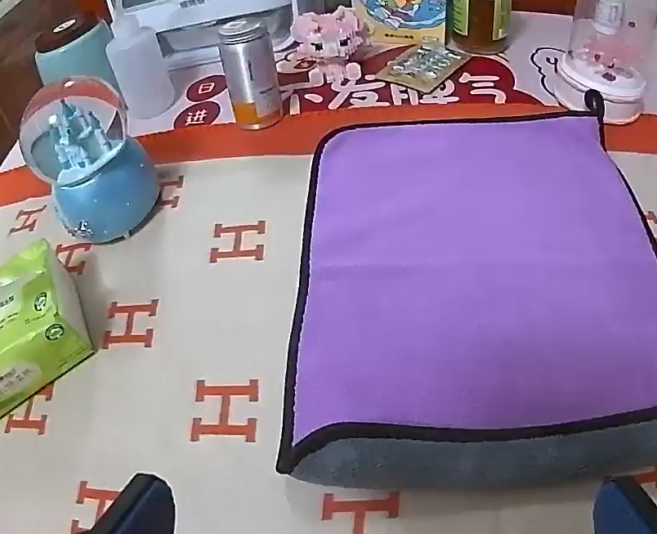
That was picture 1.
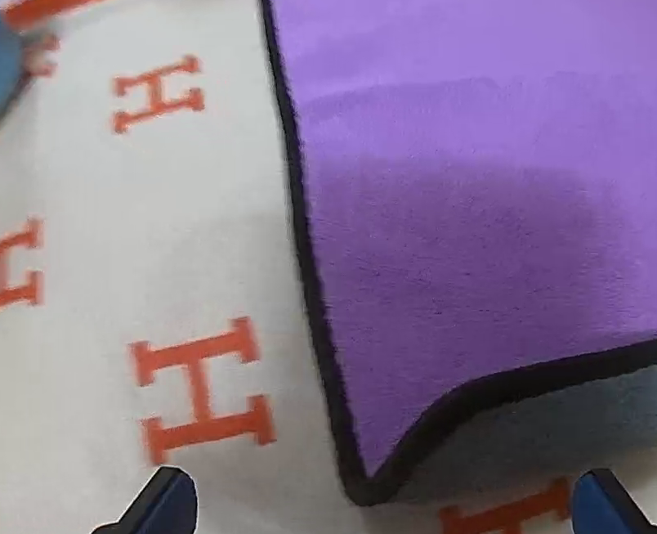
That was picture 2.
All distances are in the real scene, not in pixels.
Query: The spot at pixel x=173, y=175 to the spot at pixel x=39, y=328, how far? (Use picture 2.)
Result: approx. 8.4 centimeters
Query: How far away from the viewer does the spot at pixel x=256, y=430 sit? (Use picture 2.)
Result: approx. 15.6 centimeters
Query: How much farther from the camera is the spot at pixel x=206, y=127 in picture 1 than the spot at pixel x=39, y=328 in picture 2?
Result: 35.3 centimeters
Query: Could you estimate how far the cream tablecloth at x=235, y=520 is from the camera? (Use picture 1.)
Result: approx. 27.2 centimeters
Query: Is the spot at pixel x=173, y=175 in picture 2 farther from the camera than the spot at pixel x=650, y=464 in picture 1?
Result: no
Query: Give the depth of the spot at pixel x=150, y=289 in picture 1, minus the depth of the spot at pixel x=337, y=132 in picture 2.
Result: 19.4 centimeters
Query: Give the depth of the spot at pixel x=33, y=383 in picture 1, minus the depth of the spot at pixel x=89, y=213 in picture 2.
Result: 13.3 centimeters
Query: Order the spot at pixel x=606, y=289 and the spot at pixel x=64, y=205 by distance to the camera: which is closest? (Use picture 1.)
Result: the spot at pixel x=606, y=289
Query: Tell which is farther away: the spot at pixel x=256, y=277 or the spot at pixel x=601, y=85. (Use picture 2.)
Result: the spot at pixel x=601, y=85
